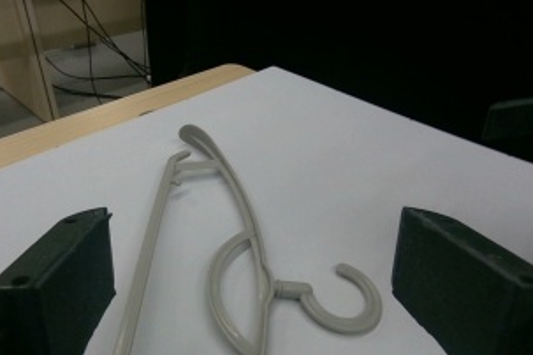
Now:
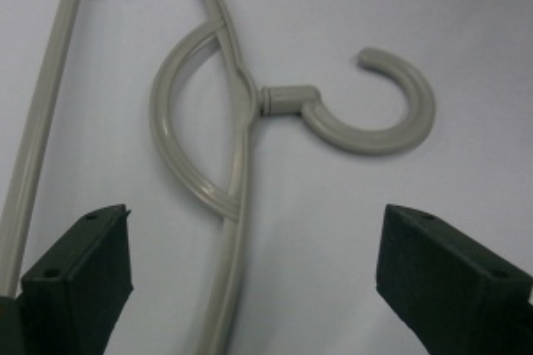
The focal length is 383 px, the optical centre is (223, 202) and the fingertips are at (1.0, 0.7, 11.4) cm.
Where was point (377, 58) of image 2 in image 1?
[347, 270]
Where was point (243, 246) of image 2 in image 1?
out of view
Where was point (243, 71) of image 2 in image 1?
[265, 266]
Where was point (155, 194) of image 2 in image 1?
[204, 340]
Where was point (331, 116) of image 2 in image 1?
[318, 305]
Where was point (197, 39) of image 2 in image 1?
[238, 241]
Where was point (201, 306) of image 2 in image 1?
out of view
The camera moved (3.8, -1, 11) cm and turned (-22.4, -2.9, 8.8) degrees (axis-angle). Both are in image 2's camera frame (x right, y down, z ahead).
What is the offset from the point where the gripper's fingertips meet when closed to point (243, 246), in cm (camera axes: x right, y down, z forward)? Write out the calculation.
Match in image 1: out of view, so can't triangulate
Estimated depth ≈ 15.5 cm
Right of the camera = (x - centre x) * depth / focal length = (243 - 223) * 15.5 / 383 = 0.8 cm
Down from the camera = (y - centre y) * depth / focal length = (246 - 202) * 15.5 / 383 = 1.8 cm
From the fingertips = (right, down, depth) - fingertips = (0.8, 1.8, 15.5) - (1.0, 0.7, 11.4) = (-0.2, 1.1, 4.1) cm
Would the fingertips close on that exact spot? no
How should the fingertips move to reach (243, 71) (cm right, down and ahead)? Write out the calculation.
Match in image 1: (265, 266)
Lens distortion: small
With the camera's turn undone = (265, 266) rotated by (22.4, 2.9, -8.8) degrees = (283, 106)
Parallax in x = 283 - 243 = 40 px
Pixels from centre = 283 - 223 = 60 px
Depth = (focal length * move right - pixels from centre * move ahead) / parallax = (383 * 3.8 - 60 * 11) / 40 = (1455.4 - 660) / 40 = 795.4 / 40 = 19.9 cm
Right of the camera = (x - centre x) * depth / focal length = (243 - 223) * 19.9 / 383 = 1.0 cm
Down from the camera = (y - centre y) * depth / focal length = (71 - 202) * 19.9 / 383 = -6.8 cm
From the fingertips = (right, down, depth) - fingertips = (1.0, -6.8, 19.9) - (1.0, 0.7, 11.4) = (0.0, -7.5, 8.5) cm
Would the fingertips close on that exact spot? no
